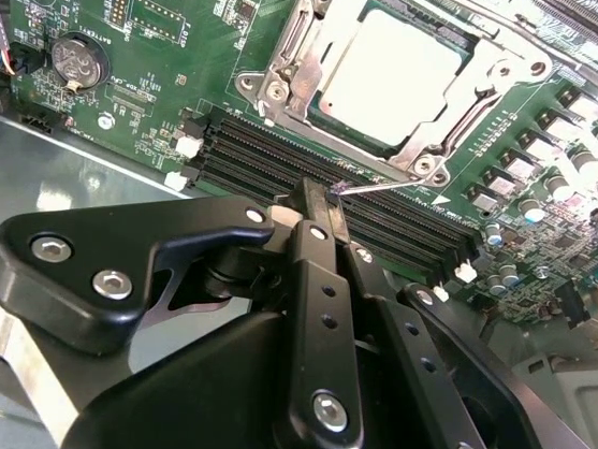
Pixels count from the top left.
Prompt: distance pixel (348, 132) and pixel (9, 295)
(1) 10.6 in
(2) 5.5 in
(3) 20.3 in
Response: (2)

Prompt: What's the camera's distance to pixel (144, 300)?
(1) 0.4 in
(2) 1.4 in
(3) 2.8 in
(4) 0.7 in
Response: (3)

Prompt: how far away is pixel (439, 385) from the camera in this shot
(1) 8.1 in
(2) 5.1 in
(3) 13.1 in
(4) 3.2 in
Response: (4)

Prompt: distance camera pixel (512, 207)
(1) 29.6 in
(2) 7.9 in
(3) 15.3 in
(4) 57.3 in
Response: (2)

Prompt: How far apart, point to point, are pixel (456, 223) and pixel (439, 385)?
(1) 2.1 in
(2) 5.6 in
(3) 3.4 in
(4) 9.2 in
Response: (2)

Prompt: I want to know how far pixel (456, 223) is from the camera.
(1) 36.6 in
(2) 17.4 in
(3) 8.2 in
(4) 77.3 in
Response: (3)

